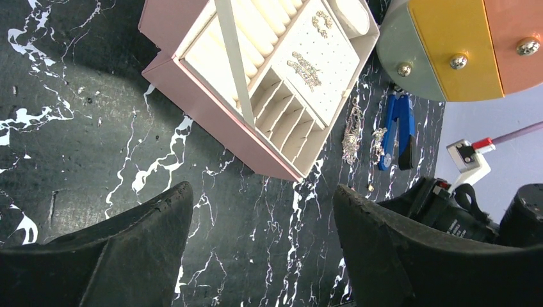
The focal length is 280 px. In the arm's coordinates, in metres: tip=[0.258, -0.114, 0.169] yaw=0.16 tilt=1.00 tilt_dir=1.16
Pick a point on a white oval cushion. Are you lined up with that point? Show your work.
White oval cushion: at (351, 25)
Spot straight below the gripper: (158, 162)
Offset right in the image ≈ 0.194 m
Offset up in the image ≈ 0.152 m
Image right, in the arm's axes = (cos(yaw), sin(yaw)) = (cos(0.16), sin(0.16)) = (0.987, 0.159)
Image up, in the arm's axes = (-sin(yaw), cos(yaw)) = (-0.159, 0.987)
Move = offset right × image right + offset up × image up = 0.194 × (0.987, 0.159) + 0.152 × (-0.159, 0.987) = (0.167, 0.181) m
Target = tip + move = (0.258, -0.114) + (0.167, 0.181) = (0.425, 0.067) m
Length of the move = √(0.167² + 0.181²) = 0.246 m
Lined up (within 0.02 m)? 0.246 ≥ 0.02, so no
